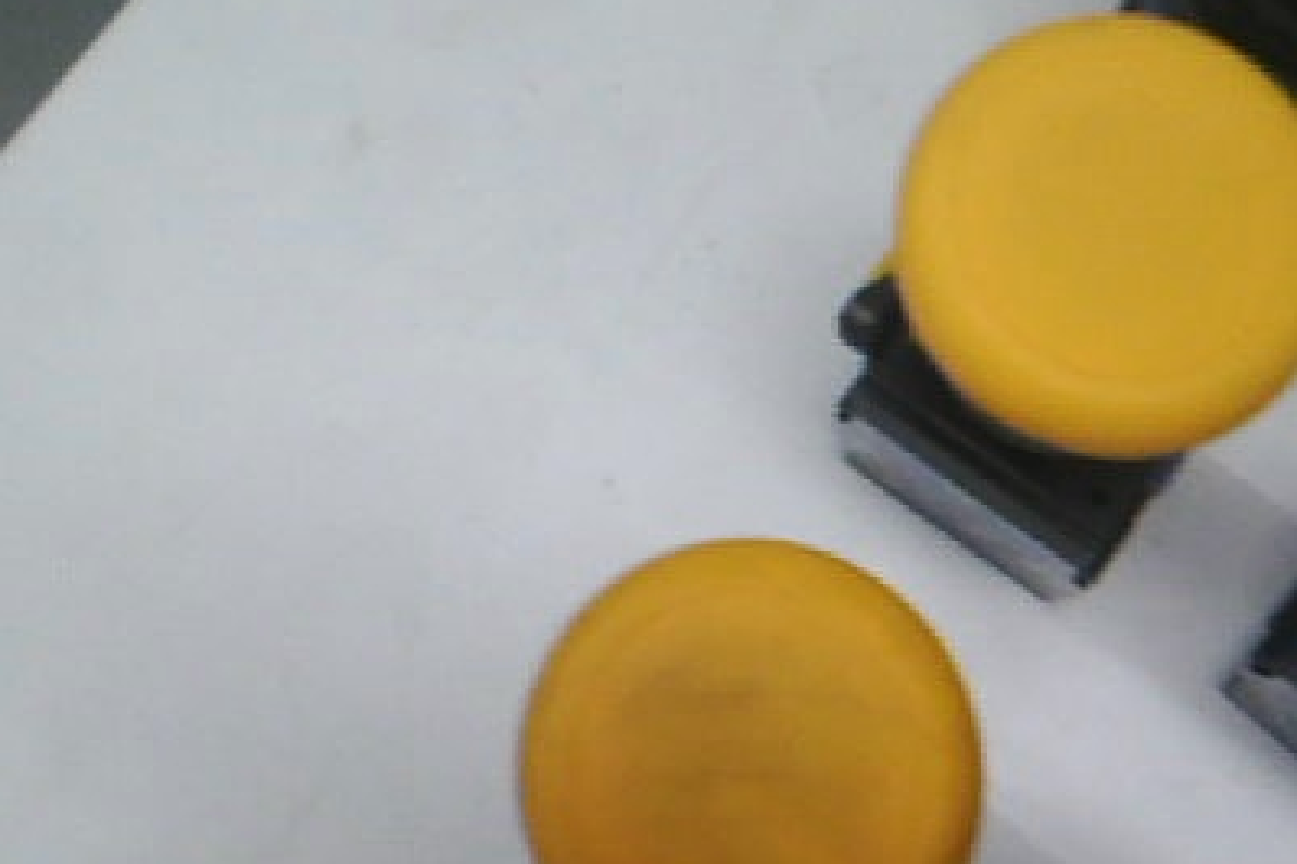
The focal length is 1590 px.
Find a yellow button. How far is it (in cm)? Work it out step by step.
Position in the image: (754, 754)
Edges: (523, 775), (979, 775)
Size in pixels = 979 - 523 = 456 px
Real size: about 3.7 cm
Depth = focal length * real size / size in pixels = 1590 * 3.7 / 456 = 12.9 cm
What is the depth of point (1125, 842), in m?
0.201
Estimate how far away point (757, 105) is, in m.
0.215
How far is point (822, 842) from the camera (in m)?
0.127
